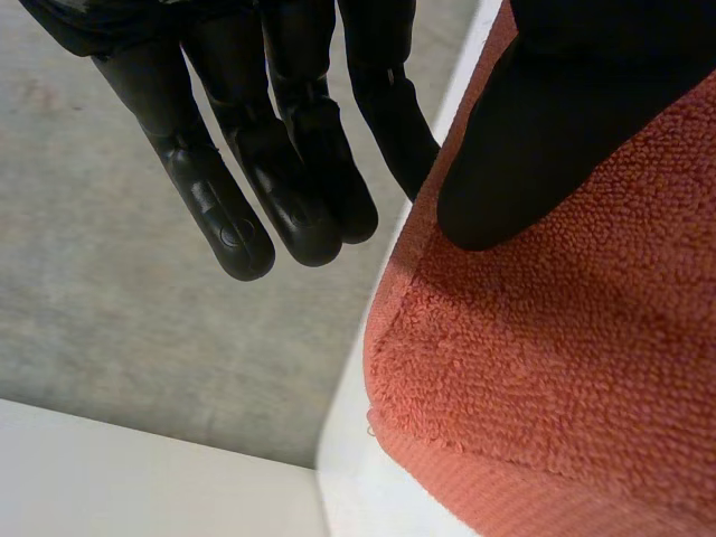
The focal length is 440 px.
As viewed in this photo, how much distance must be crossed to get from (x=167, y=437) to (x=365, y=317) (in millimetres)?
270

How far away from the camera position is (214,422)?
0.54 meters

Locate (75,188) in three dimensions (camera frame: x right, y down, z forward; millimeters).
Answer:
(-303, -90, 466)

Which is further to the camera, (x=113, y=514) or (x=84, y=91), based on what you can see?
(x=84, y=91)

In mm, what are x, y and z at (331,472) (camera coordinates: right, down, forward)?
(-30, 221, 481)

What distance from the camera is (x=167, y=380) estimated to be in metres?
0.52

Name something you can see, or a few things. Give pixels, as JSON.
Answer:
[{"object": "towel", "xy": [559, 370]}]

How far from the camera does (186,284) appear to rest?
50.6 cm

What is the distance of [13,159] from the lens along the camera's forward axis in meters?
0.45

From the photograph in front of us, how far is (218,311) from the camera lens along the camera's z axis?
20.41 inches

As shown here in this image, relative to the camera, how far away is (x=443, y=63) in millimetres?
536

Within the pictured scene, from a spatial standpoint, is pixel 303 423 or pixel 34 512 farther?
pixel 303 423

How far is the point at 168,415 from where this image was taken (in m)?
0.52

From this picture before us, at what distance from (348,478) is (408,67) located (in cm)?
46.5

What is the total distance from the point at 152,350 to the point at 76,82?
29.9 cm

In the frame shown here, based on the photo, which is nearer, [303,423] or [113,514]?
[113,514]

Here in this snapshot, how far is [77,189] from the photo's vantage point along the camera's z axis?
467 mm

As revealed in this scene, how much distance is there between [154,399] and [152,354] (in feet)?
0.19
